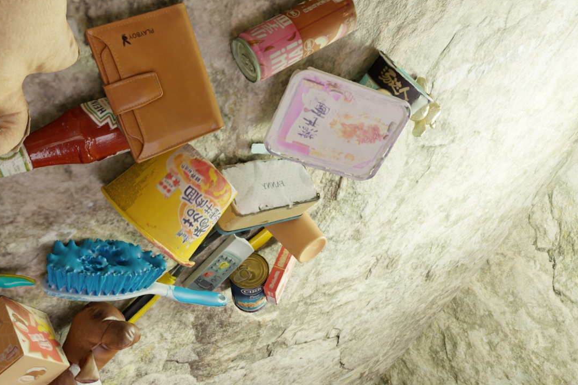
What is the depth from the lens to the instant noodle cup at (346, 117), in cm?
68.8
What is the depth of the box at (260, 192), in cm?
72.7
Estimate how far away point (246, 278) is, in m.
0.903
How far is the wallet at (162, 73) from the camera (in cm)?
48.7
